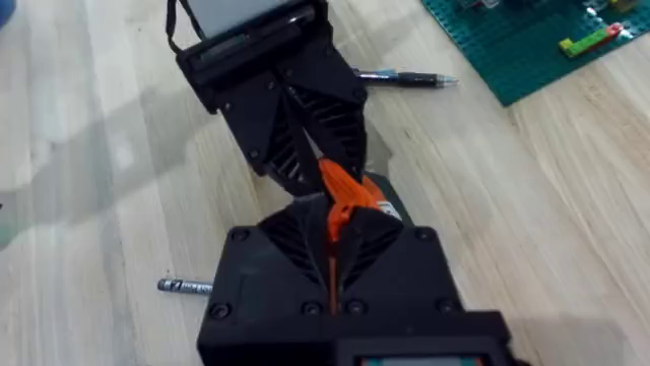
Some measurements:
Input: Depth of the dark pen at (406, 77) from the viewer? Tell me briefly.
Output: Approximately 33.8 centimetres.
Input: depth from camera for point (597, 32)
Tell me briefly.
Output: Looks like 30.7 centimetres.
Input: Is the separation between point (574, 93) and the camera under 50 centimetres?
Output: Yes.
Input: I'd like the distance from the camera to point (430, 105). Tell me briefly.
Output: Somewhere near 33.3 centimetres.
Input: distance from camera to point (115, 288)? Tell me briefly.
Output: It's roughly 33.5 centimetres from the lens.
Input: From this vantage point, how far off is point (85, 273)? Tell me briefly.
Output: Point (85, 273) sits about 34.6 centimetres away.
